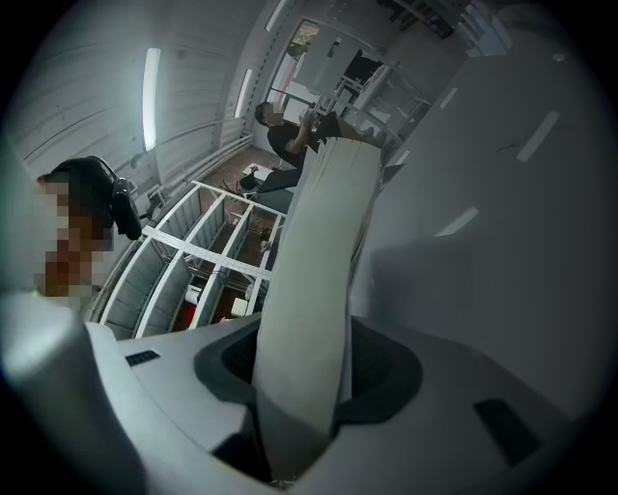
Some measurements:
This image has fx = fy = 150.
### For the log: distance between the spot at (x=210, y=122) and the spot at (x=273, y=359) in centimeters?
about 422.8 cm

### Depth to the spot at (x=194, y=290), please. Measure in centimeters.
about 131.7 cm

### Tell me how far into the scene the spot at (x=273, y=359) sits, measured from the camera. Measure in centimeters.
about 6.7 cm

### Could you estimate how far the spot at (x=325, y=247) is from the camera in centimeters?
about 8.6 cm

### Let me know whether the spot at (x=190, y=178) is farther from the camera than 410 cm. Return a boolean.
false

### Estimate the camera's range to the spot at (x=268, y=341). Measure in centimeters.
about 6.9 cm

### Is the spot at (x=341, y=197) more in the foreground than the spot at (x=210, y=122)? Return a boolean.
true

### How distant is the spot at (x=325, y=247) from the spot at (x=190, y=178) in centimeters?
about 358.5 cm

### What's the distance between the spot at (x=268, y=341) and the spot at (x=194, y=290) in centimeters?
about 182.8 cm

